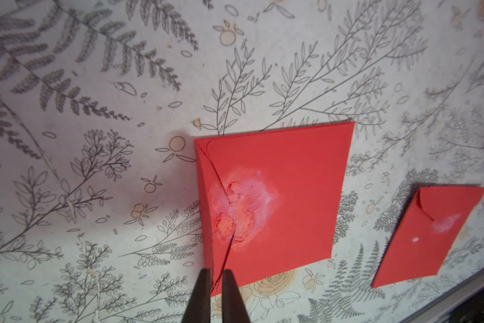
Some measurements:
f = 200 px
- Please tell me how far I should go up or down in the gripper's frame to center on the red envelope near (282, 194). Measure in cm.
- up by 1.1 centimetres
- The red envelope near (282, 194): left or right of the hand?
- right
- How far forward of the tool tip is the red envelope near (282, 194), along the tool axis, in cm?
- around 4.7 centimetres
